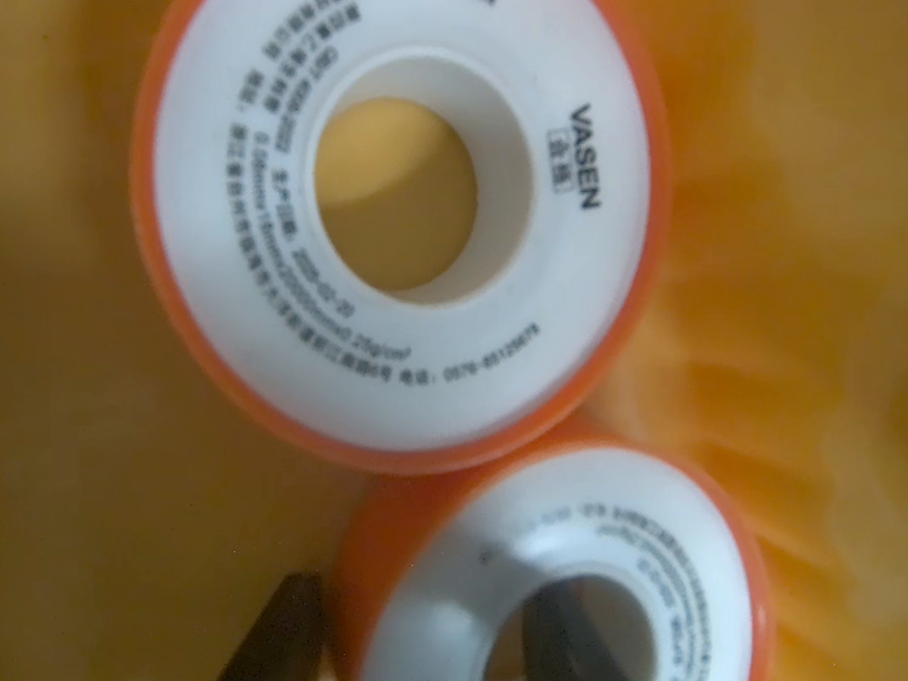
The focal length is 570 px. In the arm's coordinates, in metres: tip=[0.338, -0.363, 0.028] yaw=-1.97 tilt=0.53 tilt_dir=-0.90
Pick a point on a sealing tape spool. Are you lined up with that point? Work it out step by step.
Sealing tape spool: pixel (695, 615)
Going straight down, the gripper lands at: (436, 598)
Gap right in the image ≈ 0.035 m
Gap up in the image ≈ 0.002 m
Image right, in the arm's axes = (cos(yaw), sin(yaw)) = (cos(-1.97), sin(-1.97)) = (-0.389, -0.921)
Image up, in the arm's axes = (-sin(yaw), cos(yaw)) = (0.921, -0.389)
Move = gap right × image right + gap up × image up = 0.035 × (-0.389, -0.921) + 0.002 × (0.921, -0.389) = (-0.012, -0.033) m
Goal = tip + move = (0.338, -0.363) + (-0.012, -0.033) = (0.326, -0.396) m
Distance to move = √((-0.012)² + (-0.033)²) = 0.035 m
Lined up (within 0.02 m)? 0.035 ≥ 0.02, so no
